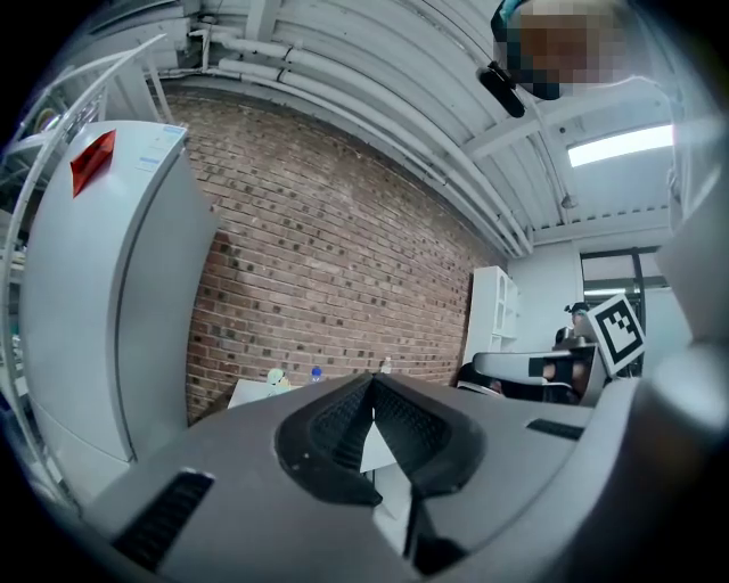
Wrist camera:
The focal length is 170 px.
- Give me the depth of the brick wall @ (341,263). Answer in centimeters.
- 101.9 cm.
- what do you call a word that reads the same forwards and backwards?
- it's called a palindrome.
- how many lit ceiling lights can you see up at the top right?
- there's one lit ceiling light there.
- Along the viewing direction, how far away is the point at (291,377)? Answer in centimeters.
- 85.0 cm.
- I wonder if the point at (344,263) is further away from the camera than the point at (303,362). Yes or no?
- Yes.
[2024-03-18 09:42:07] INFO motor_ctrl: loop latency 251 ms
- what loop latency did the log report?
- 251 ms
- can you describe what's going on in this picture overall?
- it's a wide fisheye view of an indoor room, with dark gripper jaws in the foreground. a tall pale fridge-like cabinet stands on the left in front of a brick wall, and white pipes run along the ceiling. on the right there's a white shelf unit, some equipment and a black and white square marker.
